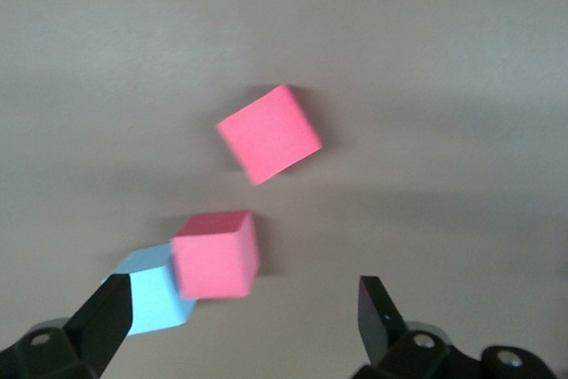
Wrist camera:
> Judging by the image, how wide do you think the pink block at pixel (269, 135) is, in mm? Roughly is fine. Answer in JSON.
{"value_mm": 65}
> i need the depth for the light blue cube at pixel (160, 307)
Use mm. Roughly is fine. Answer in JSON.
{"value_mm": 347}
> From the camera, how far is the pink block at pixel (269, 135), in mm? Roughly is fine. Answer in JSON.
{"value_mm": 310}
